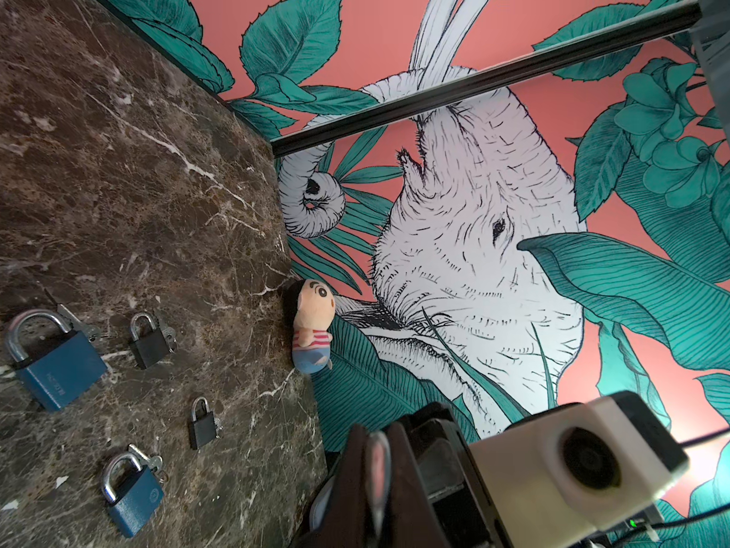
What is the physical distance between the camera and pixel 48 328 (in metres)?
0.256

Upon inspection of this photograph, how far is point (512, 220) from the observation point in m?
0.678

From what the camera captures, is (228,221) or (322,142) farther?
(322,142)

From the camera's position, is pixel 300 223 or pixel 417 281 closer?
pixel 417 281

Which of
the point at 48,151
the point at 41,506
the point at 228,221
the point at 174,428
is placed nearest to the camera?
the point at 41,506

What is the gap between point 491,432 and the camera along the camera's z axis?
0.684 m

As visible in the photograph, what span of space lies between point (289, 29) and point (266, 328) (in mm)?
466

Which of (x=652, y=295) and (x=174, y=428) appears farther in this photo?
(x=652, y=295)

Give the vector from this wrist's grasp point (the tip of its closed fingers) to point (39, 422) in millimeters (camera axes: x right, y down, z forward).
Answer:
(-246, 56, 145)

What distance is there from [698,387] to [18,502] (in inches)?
38.14

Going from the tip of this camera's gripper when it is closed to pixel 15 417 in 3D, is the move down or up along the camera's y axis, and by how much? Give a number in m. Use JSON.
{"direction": "down", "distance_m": 0.047}

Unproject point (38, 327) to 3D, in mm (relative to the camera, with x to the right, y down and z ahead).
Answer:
(-256, 39, 250)

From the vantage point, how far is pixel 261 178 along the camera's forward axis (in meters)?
0.646

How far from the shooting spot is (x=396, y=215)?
29.08 inches

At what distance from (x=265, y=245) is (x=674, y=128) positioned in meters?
0.867

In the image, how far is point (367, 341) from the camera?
2.450ft

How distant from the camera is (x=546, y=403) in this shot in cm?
65.6

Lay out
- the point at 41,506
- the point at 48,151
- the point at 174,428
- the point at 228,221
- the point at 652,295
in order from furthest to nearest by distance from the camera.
the point at 652,295 > the point at 228,221 > the point at 174,428 > the point at 48,151 > the point at 41,506

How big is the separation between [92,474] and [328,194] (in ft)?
2.068

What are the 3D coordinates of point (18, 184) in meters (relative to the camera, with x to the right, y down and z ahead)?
(-0.277, -0.067, 0.252)

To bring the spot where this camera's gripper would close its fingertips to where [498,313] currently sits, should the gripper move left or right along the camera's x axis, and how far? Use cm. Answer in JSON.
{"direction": "right", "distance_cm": 29.7}

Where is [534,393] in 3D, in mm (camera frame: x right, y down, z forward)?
(368, 242, 662)

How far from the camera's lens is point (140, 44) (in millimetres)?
398

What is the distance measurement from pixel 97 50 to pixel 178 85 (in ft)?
0.391

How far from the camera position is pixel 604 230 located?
630 mm

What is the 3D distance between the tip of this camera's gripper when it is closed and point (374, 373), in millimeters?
669

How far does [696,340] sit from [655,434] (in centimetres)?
72.9
